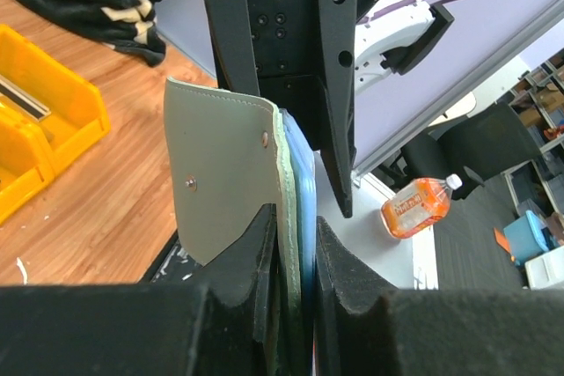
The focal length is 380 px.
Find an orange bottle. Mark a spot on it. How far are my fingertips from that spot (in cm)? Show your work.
Where the fingertips would meet: pixel (297, 216), depth: about 14.9 cm
Orange bottle: pixel (417, 206), depth: about 86.7 cm
Forward = object depth - fingertip depth = 86.7 - 14.9 = 71.8 cm
Right of the fingertips: about 27.2 cm
Down from the fingertips: about 6.8 cm
Straight-line distance = sqrt(forward^2 + right^2 + down^2) = sqrt(71.8^2 + 27.2^2 + 6.8^2) = 77.1 cm
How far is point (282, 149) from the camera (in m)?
0.123
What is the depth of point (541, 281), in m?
3.133
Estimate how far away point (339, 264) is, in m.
0.090
